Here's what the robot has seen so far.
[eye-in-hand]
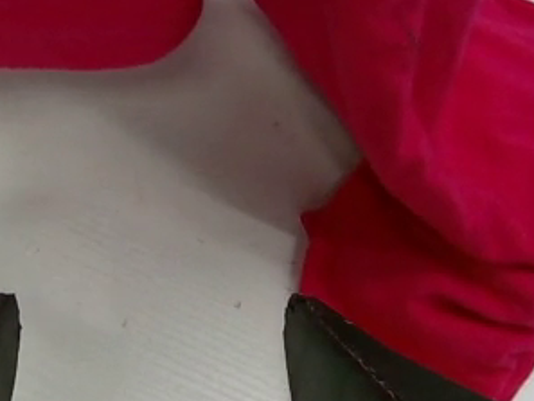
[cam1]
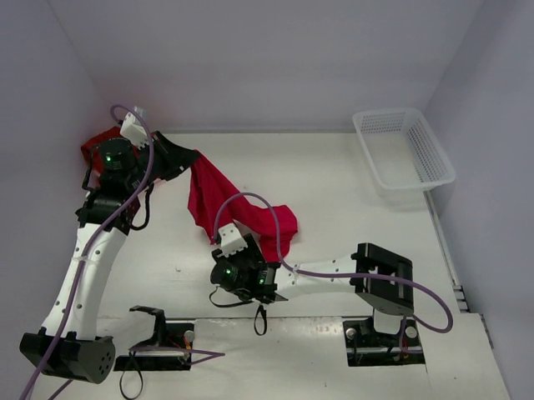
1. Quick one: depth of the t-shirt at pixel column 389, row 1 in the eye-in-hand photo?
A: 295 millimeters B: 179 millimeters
B
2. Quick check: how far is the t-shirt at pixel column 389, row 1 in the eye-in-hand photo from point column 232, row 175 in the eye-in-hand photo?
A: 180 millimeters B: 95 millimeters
B
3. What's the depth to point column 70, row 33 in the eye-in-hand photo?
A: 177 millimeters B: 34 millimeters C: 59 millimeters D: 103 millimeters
A
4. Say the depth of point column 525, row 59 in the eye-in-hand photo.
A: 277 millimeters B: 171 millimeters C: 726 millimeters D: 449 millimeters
A
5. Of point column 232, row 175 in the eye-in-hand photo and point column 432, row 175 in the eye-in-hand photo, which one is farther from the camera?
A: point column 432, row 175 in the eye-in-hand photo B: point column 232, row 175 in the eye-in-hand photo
B
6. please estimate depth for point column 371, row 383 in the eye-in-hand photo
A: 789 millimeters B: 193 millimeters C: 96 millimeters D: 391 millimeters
C
